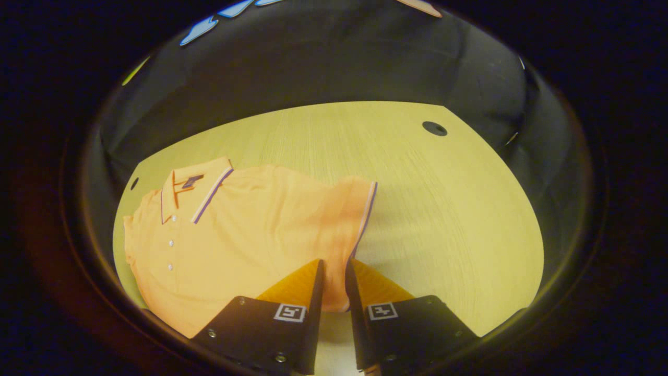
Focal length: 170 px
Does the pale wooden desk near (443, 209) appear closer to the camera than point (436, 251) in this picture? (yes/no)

no

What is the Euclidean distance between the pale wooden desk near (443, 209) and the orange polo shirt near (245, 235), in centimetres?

22.8 centimetres

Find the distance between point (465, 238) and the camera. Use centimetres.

14.0 centimetres

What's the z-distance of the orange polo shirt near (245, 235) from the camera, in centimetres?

15.7 centimetres

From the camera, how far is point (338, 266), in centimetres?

13.7 centimetres

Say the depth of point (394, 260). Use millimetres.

136 millimetres

